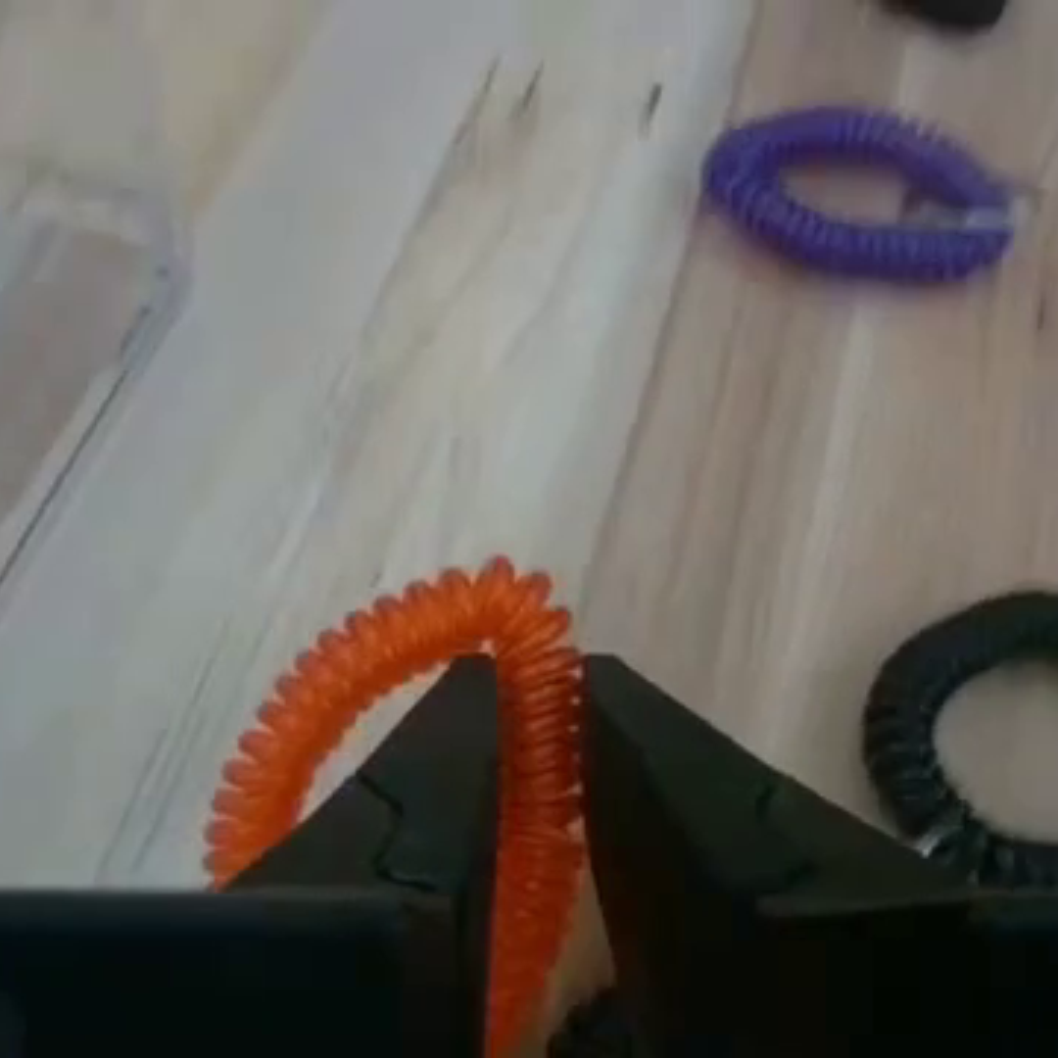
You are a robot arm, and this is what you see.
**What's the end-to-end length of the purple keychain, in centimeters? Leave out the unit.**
6.1

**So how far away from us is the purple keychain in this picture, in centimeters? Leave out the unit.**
18.1

